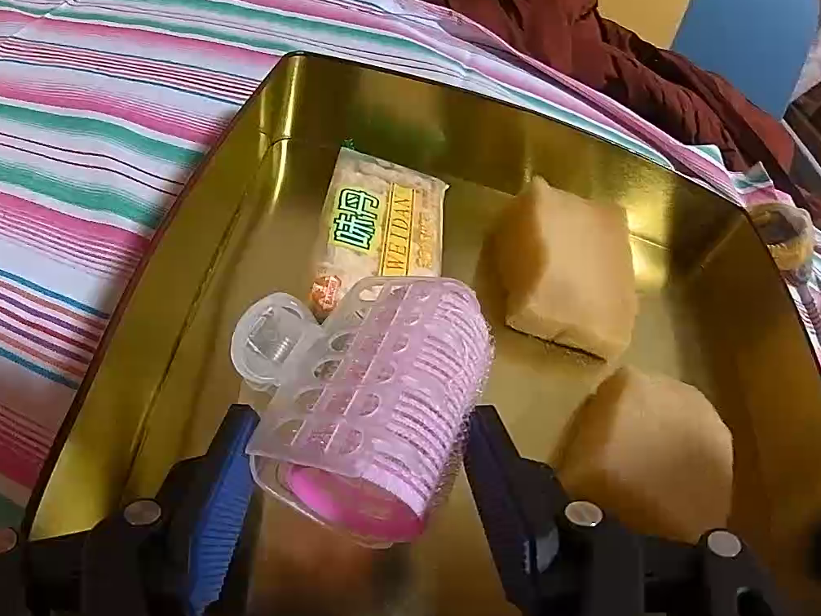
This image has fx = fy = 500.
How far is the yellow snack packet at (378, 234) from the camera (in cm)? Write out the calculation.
True span: about 4.9 cm
Endpoints: (323, 226), (443, 245)
Apparent span = sqrt((443 - 323)^2 + (245 - 226)^2) = 121 px
Distance from the camera = focal length * true span / apparent span = 500 * 4.9 / 121 = 20.2 cm
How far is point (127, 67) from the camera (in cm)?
26.9
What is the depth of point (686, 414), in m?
0.144
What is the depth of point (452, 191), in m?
0.248
